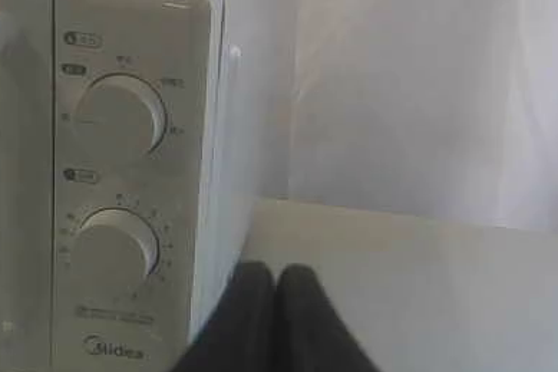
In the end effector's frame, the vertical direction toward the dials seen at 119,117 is down.
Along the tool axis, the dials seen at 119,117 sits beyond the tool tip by 23.0 cm.
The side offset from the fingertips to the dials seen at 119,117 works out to 7.4 cm to the left.
